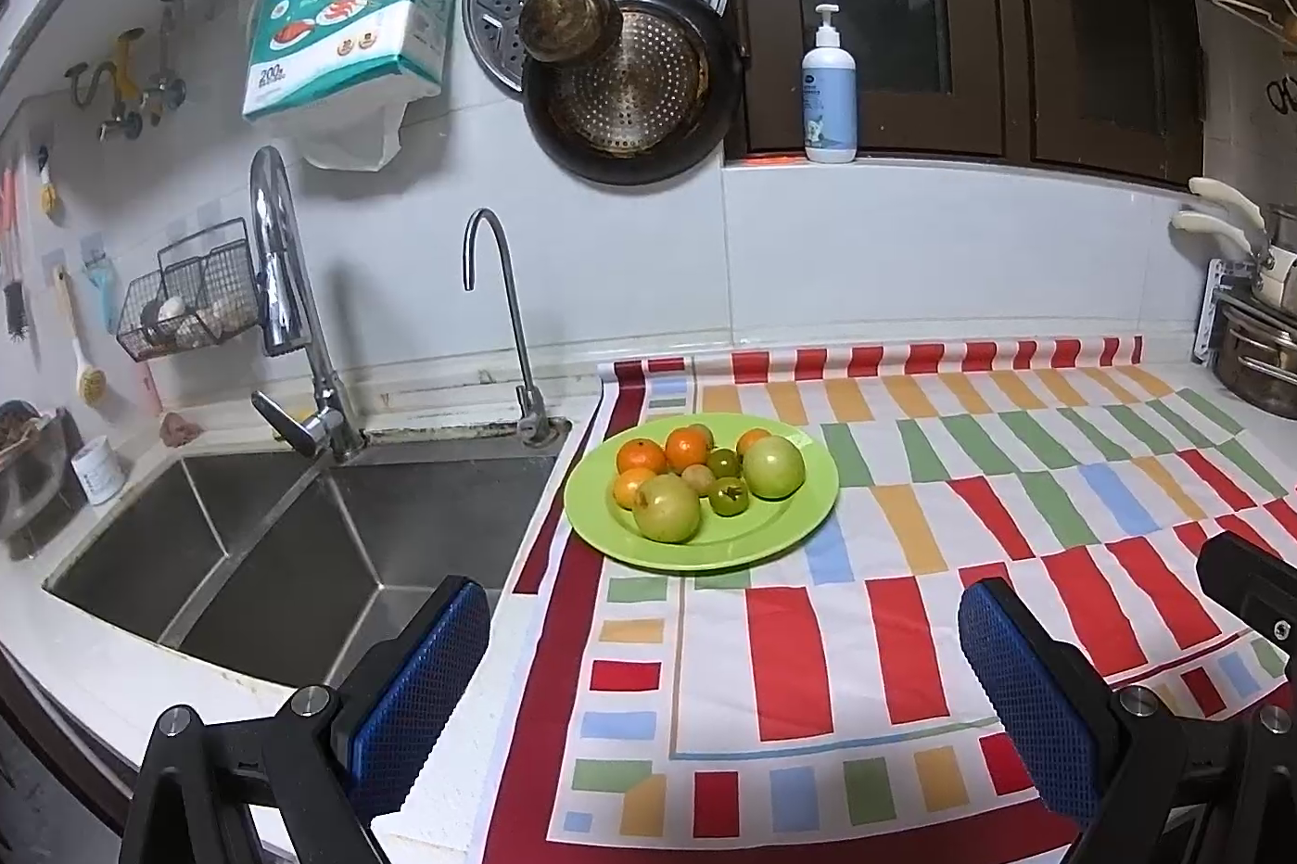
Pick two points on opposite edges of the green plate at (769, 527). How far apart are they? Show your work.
Physical span ≈ 21.6 cm
Edge pixels: (565, 492), (837, 492)
Span in pixels = 837 - 565 = 272 px
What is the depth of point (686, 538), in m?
0.40
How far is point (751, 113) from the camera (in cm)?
60.4
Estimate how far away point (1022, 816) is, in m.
0.20
